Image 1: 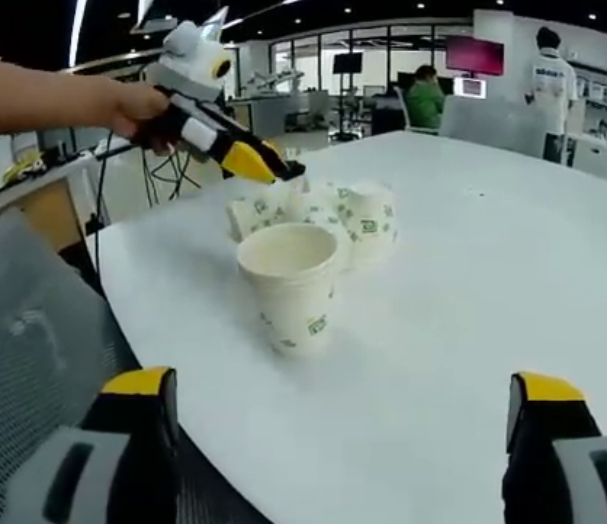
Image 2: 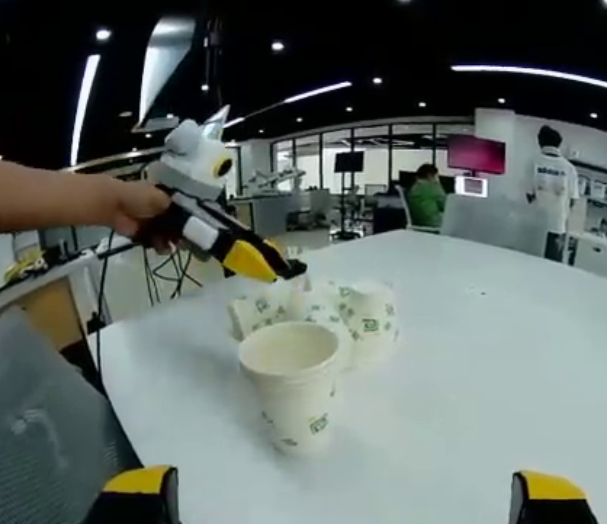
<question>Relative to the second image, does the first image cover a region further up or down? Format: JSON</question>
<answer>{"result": "down"}</answer>
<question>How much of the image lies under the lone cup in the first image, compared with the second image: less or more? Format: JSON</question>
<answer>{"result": "more"}</answer>
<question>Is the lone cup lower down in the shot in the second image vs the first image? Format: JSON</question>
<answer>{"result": "yes"}</answer>
